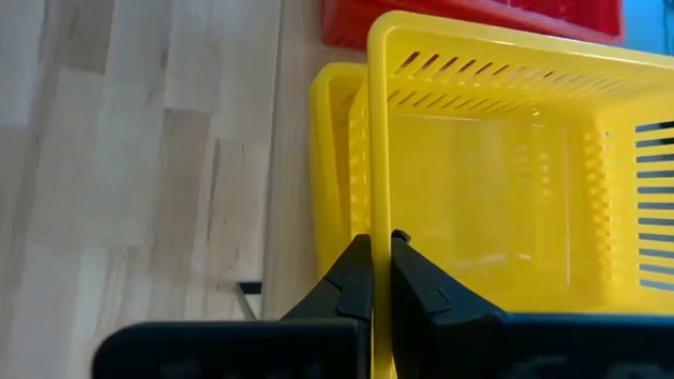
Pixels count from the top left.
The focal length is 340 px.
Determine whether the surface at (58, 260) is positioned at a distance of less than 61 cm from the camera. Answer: Yes
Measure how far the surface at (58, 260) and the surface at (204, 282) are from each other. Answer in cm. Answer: 10.5
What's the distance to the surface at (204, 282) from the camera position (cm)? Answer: 29.0
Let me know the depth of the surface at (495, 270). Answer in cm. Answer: 18.3
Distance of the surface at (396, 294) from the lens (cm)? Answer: 8.1
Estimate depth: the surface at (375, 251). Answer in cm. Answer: 9.1
